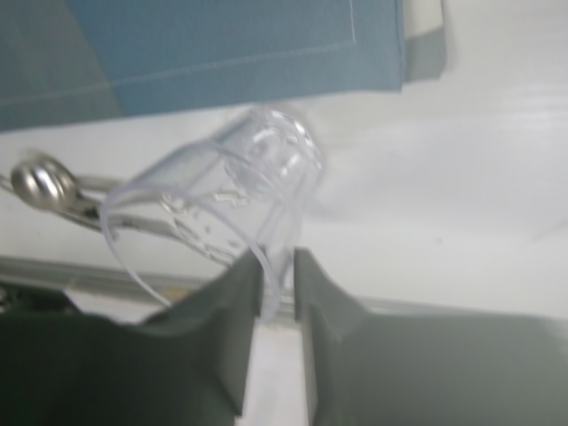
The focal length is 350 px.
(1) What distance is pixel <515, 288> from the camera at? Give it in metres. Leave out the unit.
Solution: 0.206
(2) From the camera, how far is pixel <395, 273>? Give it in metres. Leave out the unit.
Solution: 0.233
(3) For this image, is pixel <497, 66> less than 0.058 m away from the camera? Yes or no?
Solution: No
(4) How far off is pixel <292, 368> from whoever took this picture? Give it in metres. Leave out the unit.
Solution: 0.357
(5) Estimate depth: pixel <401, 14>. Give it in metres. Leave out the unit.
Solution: 0.136
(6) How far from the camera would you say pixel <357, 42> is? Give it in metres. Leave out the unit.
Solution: 0.148
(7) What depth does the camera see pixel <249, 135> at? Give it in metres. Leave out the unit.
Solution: 0.182
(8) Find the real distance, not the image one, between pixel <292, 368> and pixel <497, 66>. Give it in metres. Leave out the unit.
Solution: 0.322
